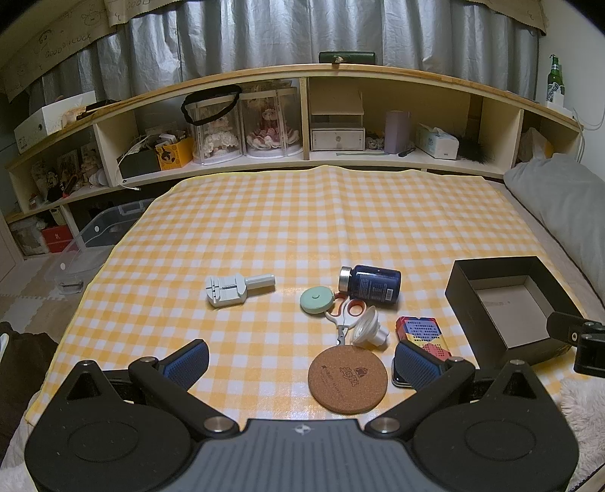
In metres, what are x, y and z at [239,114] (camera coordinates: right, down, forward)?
(-0.195, -0.511, 0.774)

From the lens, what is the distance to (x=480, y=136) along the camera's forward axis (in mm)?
844

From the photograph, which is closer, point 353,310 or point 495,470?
point 495,470

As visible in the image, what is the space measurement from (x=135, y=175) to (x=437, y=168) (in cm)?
101.0

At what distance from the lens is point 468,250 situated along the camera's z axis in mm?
500

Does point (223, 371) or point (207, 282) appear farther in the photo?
point (207, 282)

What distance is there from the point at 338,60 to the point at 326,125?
24.9 centimetres

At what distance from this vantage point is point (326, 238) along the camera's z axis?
538 millimetres

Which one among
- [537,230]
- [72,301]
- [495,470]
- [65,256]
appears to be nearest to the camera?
[495,470]

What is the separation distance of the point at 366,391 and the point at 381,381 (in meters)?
0.025

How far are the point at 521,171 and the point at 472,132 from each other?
33.6 centimetres

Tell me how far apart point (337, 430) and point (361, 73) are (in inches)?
30.63

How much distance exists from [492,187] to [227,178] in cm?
77.7

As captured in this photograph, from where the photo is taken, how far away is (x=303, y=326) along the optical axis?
15.62 inches

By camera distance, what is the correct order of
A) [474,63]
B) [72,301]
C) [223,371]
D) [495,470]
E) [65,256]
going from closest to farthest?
[495,470] → [223,371] → [72,301] → [65,256] → [474,63]

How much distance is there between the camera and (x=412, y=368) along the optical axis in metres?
0.117

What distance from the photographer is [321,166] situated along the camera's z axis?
0.735 metres

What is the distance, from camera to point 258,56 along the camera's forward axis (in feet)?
2.536

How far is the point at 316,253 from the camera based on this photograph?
51.1cm

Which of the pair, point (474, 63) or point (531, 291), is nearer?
point (531, 291)

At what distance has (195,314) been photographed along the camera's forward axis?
411 millimetres

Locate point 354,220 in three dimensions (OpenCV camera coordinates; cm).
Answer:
(11.2, -11.6, 58.0)

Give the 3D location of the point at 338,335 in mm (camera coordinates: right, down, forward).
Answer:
(50, 82, 383)
